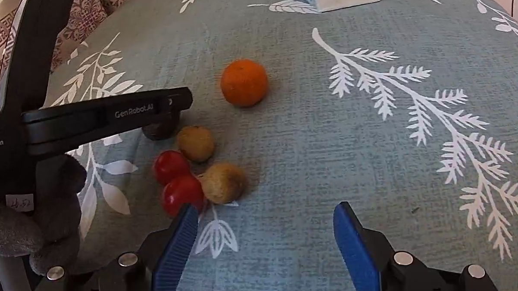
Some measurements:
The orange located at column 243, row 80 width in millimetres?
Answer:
38 mm
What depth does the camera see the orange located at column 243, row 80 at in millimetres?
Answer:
203 mm
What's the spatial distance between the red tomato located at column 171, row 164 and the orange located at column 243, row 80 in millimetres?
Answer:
84 mm
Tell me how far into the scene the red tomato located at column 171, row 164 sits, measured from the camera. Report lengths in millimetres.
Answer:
171 mm
